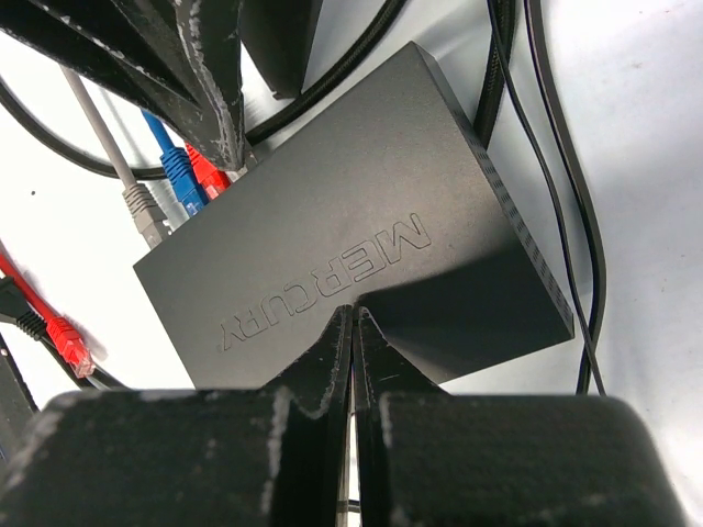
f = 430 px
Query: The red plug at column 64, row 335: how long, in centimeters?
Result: 4.5 cm
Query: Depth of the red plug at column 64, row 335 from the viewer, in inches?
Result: 10.9 in
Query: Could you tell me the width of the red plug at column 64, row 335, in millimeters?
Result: 16 mm
